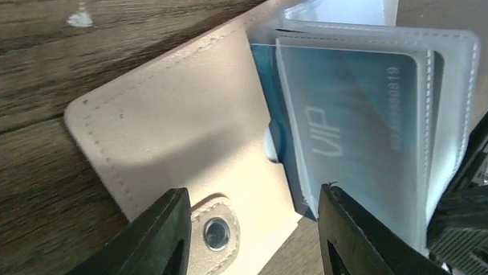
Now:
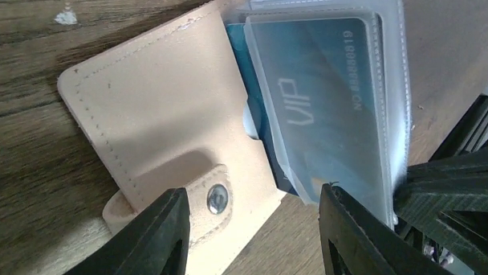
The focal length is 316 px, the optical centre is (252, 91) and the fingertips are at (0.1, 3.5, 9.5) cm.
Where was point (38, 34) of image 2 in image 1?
[48, 38]
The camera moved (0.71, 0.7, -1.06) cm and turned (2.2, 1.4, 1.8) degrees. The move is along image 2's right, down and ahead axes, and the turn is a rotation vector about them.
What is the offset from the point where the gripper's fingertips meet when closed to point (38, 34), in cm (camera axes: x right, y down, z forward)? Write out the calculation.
Match in image 1: (48, 38)
Lens distortion: small
With the camera's turn undone = (48, 38) rotated by (-2.2, -1.4, -1.8) degrees = (37, 56)
Shift in y = 56 - 34 = 22 px
Pixels from centre = 56 - 91 = -35 px
Depth = (focal length · move down - pixels from centre · move ahead) / shift = (316 · 0.7 - (-35) · (-1.06)) / 22 = (221.2 - 37.1) / 22 = 184.1 / 22 = 8.4 cm
Right of the camera = (x - centre x) · depth / focal length = (38 - 252) · 8.4 / 316 = -5.7 cm
Down from the camera = (y - centre y) · depth / focal length = (34 - 91) · 8.4 / 316 = -1.5 cm
Offset = (right, down, depth) - fingertips = (-5.7, -1.5, 8.4) - (0.1, 3.5, 9.5) = (-5.8, -5.0, -1.1) cm
If I closed now, would that point be between the fingertips? no
